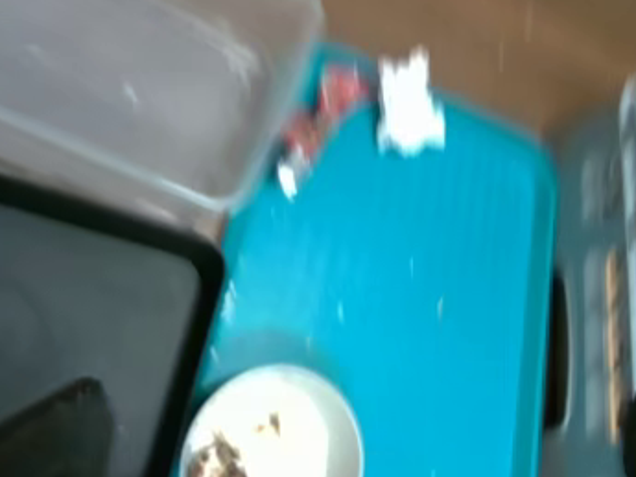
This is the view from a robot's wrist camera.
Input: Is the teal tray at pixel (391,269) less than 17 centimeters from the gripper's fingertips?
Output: no
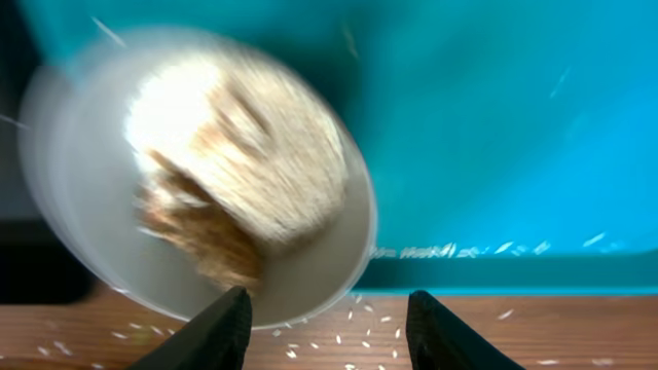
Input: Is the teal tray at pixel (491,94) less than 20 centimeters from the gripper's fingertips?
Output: yes
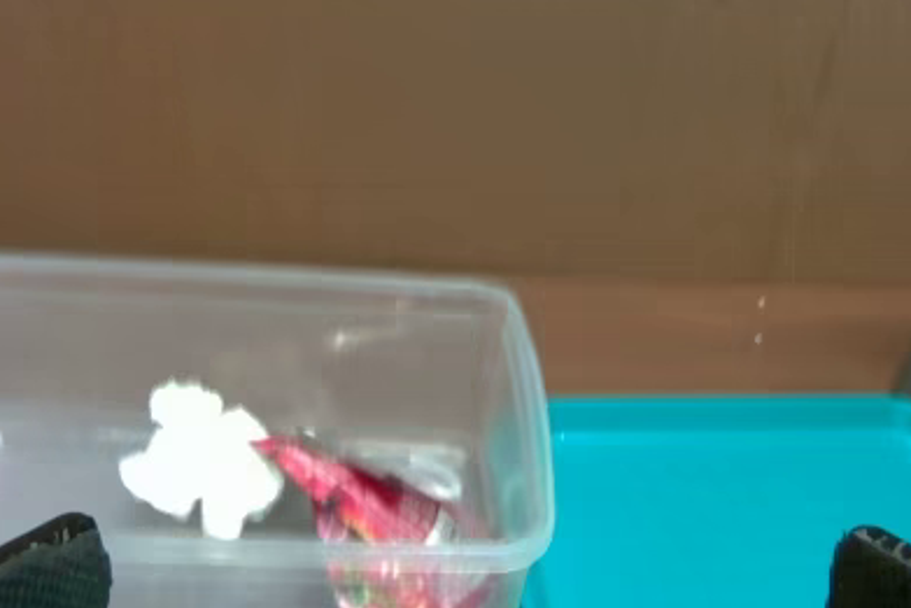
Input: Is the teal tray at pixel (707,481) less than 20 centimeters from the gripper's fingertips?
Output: no
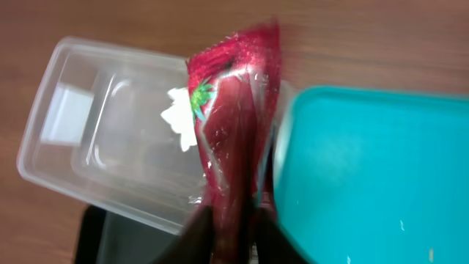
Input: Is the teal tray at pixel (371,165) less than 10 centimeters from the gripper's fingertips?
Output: no
